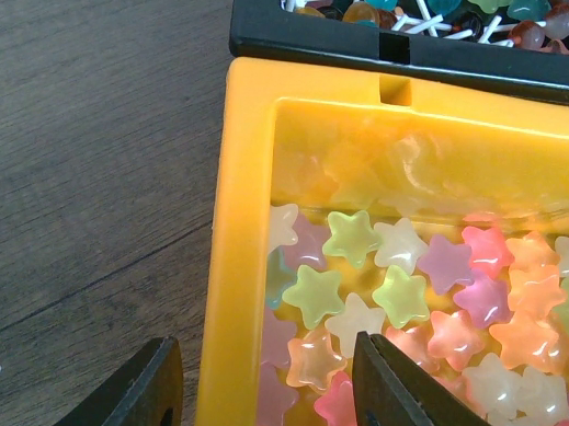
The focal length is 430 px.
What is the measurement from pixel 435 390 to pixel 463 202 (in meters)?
0.09

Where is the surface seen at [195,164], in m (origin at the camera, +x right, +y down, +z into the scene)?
(-0.033, -0.018, 0.160)

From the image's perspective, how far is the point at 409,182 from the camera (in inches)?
5.01

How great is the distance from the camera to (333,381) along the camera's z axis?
142 mm

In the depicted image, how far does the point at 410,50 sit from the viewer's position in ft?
0.31

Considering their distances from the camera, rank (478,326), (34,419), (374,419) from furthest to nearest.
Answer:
(478,326) → (34,419) → (374,419)

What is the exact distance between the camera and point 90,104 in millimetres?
158

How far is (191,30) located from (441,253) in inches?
5.20

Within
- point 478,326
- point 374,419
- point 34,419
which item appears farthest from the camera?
point 478,326

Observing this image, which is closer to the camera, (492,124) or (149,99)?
(492,124)

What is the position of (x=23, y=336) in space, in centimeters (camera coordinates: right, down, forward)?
(-8.5, 4.0, 13.6)

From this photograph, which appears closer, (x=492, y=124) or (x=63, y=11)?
(x=492, y=124)

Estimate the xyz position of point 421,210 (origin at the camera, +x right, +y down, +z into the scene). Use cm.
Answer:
(4.8, -0.1, 15.3)

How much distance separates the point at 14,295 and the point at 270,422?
0.306 feet

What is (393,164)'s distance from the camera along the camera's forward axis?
11.6 cm

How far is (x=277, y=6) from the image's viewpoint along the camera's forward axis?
91 mm

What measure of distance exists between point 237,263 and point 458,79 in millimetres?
63

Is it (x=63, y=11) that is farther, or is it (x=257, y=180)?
(x=63, y=11)

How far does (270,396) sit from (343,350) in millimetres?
29

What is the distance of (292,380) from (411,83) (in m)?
0.10

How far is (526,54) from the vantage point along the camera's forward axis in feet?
0.33

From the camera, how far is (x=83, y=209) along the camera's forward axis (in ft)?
0.49

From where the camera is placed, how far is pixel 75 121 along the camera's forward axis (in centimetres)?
15.6
